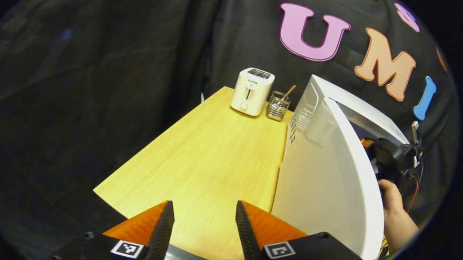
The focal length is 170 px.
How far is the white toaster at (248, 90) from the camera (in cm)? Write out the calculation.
True size ≈ 12.1 cm
Endpoints: (235, 86), (267, 97)
Apparent size = √((267 − 235)² + (97 − 86)²) = 34 px
Distance = focal length × true size / apparent size = 170 × 12.1 / 34 = 60.5 cm
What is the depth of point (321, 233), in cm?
6.2
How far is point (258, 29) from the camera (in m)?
0.644
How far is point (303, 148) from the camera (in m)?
0.312
